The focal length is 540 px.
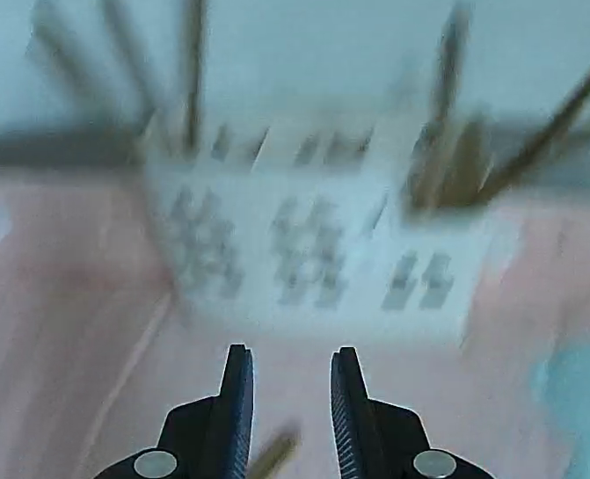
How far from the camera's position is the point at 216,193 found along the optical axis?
28.5cm

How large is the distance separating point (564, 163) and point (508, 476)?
0.640 feet

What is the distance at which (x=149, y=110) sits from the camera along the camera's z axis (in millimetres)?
384

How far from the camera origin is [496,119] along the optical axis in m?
0.333

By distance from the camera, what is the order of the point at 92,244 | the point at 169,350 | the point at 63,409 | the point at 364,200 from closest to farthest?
the point at 364,200 < the point at 63,409 < the point at 169,350 < the point at 92,244

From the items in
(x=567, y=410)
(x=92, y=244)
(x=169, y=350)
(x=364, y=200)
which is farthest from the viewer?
(x=92, y=244)

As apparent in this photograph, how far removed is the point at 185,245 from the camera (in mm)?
321

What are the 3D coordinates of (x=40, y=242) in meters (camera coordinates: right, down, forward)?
(-0.217, 0.003, 0.428)

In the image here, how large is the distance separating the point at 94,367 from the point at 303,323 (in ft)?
0.495

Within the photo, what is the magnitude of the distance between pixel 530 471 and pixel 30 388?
1.080 ft

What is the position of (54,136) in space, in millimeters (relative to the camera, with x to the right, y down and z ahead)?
(-193, -82, 400)

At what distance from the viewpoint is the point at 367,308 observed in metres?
0.316

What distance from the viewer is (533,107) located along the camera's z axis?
0.322m

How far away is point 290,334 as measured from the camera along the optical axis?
0.343 m

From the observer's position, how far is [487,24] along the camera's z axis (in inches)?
11.61

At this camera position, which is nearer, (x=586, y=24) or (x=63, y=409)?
(x=586, y=24)

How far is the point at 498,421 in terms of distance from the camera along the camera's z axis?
0.957 ft

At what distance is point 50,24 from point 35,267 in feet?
0.692

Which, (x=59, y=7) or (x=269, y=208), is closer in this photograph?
(x=269, y=208)

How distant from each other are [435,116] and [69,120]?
0.284m

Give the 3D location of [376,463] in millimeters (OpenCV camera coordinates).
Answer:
(14, 37, 84)

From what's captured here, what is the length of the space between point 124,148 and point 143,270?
96 millimetres
